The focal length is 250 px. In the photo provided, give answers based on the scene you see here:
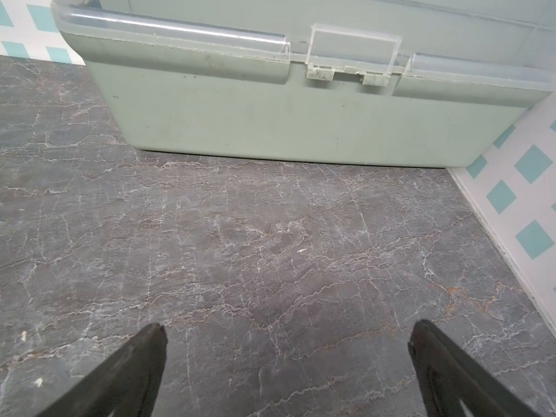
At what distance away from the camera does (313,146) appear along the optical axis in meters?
0.263

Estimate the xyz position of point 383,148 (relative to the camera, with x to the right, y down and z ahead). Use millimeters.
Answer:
(115, -61, 270)

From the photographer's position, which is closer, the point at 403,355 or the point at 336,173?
the point at 403,355

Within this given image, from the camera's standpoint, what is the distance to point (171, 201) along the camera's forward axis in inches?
9.35

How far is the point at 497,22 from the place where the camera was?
7.76 inches

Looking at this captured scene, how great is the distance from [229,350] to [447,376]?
5.14 inches

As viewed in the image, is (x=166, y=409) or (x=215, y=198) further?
(x=215, y=198)

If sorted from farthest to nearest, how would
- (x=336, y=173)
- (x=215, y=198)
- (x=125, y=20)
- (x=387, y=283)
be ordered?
(x=336, y=173)
(x=215, y=198)
(x=387, y=283)
(x=125, y=20)

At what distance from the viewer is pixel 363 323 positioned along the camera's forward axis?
187 millimetres

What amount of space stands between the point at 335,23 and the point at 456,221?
8.61 inches

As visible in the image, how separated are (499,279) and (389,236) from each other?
104mm

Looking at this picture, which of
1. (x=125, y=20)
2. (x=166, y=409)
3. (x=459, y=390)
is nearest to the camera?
(x=459, y=390)

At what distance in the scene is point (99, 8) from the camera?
190 millimetres

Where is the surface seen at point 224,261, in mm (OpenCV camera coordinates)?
(-43, 39, 207)

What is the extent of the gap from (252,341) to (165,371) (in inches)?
2.10

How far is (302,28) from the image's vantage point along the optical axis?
19.6cm

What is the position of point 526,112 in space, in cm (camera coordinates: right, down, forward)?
(25.9, -9.3, 24.9)

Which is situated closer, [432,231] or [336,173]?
[432,231]

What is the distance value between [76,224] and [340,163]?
0.255 m

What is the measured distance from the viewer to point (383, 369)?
0.170 m

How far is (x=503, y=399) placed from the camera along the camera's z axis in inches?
2.45

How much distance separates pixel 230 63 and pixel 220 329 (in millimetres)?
178

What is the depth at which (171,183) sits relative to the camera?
252 mm
